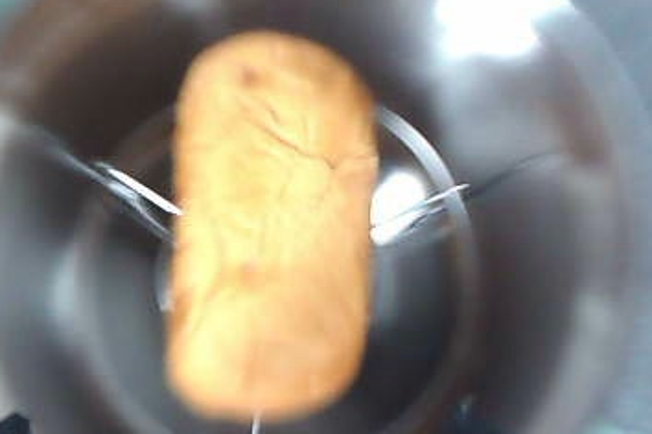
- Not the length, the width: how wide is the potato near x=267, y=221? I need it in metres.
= 0.041
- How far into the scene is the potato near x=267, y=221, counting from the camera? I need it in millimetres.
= 173
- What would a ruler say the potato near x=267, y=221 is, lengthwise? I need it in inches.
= 3.4
